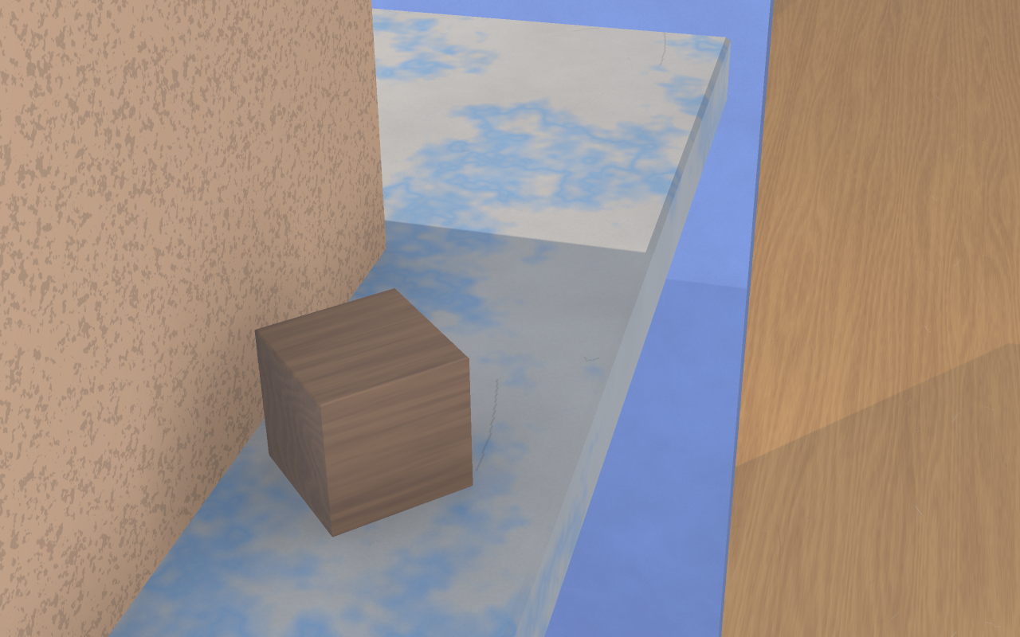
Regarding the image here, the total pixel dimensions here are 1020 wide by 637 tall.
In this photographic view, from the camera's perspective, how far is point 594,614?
0.892 meters

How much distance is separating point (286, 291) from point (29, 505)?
0.123m

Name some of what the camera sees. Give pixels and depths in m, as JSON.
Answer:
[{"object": "cube", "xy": [366, 409], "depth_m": 0.346}]

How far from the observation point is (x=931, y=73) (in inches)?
96.52

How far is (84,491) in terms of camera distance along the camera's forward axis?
313 mm

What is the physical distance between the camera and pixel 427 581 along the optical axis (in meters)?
0.345

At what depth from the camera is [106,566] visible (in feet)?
1.070

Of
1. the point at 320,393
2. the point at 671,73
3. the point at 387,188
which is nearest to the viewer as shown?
the point at 320,393

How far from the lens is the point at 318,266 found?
1.389ft

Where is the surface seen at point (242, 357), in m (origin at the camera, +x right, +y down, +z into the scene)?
(-0.067, 0.010, 0.381)

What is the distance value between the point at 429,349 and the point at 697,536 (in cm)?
51.4

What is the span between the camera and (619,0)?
2.285 ft

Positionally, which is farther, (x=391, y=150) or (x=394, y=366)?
(x=391, y=150)

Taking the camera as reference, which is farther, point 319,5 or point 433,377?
point 319,5

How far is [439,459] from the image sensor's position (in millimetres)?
365

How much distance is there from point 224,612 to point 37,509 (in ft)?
0.189

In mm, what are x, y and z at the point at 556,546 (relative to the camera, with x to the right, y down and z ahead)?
(11, 55, 371)
